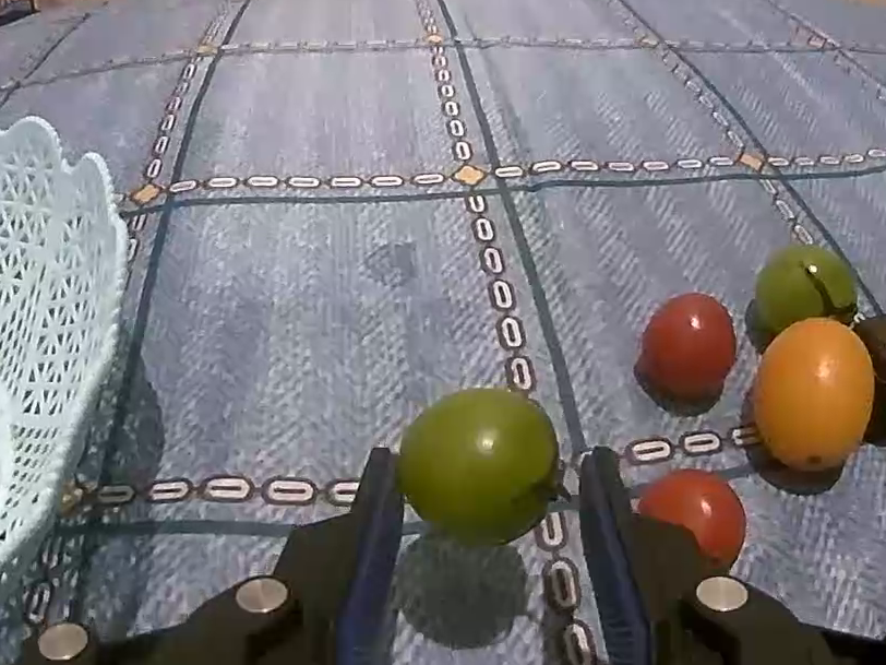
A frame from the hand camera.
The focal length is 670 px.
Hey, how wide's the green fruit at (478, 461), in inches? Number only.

1.1

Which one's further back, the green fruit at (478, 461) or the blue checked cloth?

blue checked cloth

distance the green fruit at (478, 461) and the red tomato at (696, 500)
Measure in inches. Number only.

2.5

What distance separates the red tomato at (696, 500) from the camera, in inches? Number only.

5.6

